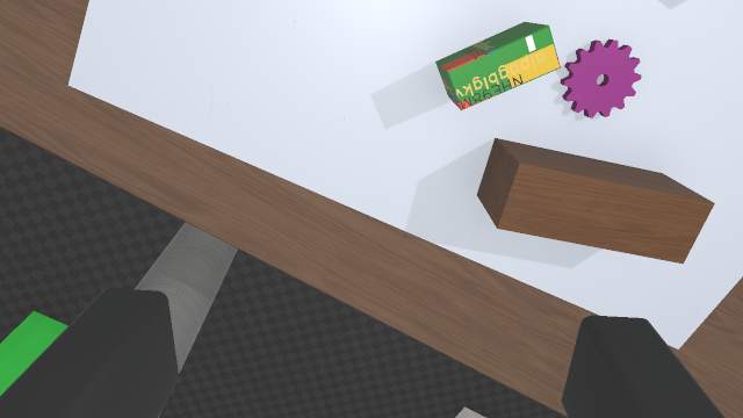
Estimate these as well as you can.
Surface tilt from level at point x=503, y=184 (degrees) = 90
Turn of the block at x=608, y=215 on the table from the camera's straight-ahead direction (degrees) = 74
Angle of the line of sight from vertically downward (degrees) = 23
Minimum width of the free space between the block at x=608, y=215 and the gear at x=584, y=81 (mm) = 29
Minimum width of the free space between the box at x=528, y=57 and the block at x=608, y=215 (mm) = 42
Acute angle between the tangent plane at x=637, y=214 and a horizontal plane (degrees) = 0
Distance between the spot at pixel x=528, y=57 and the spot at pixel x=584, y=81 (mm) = 71
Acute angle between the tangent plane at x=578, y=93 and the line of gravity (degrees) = 90
